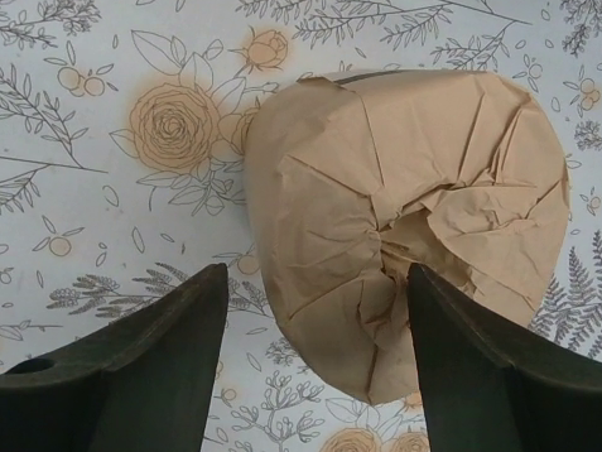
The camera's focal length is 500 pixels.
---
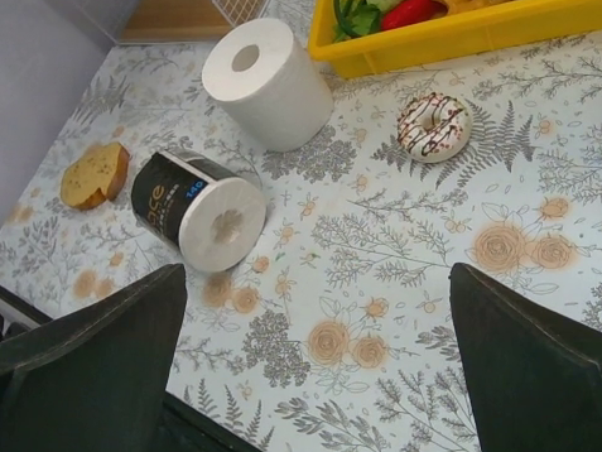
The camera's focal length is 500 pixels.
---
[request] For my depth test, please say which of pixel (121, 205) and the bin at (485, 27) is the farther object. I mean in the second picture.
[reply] Pixel (121, 205)
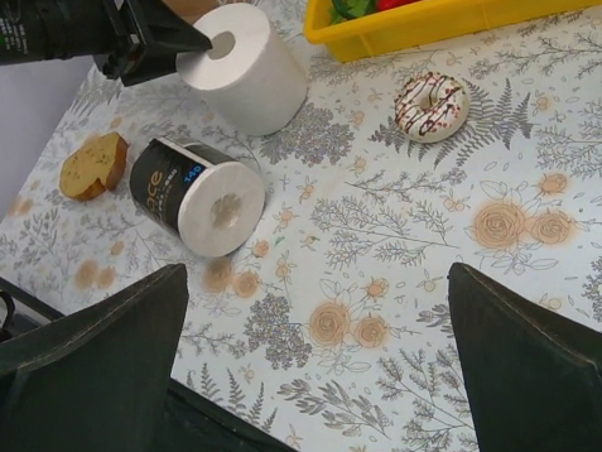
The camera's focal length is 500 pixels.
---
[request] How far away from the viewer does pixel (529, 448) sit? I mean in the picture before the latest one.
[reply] Roughly 9.2 centimeters
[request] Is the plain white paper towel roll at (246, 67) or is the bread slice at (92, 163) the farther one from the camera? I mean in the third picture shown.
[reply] The bread slice
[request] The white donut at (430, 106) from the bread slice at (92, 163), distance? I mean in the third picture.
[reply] Roughly 47.3 centimeters
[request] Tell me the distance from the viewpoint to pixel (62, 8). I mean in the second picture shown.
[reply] Roughly 82.5 centimeters
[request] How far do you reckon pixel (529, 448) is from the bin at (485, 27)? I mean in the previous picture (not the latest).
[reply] Roughly 45.1 centimeters
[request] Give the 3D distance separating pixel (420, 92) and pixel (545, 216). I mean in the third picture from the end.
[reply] Roughly 5.8 centimeters
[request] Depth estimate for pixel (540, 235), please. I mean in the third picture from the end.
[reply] Roughly 15.7 centimeters
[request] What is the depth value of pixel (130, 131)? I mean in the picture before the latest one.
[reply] Roughly 73.3 centimeters
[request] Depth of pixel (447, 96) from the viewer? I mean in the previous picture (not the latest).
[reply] Roughly 45.8 centimeters
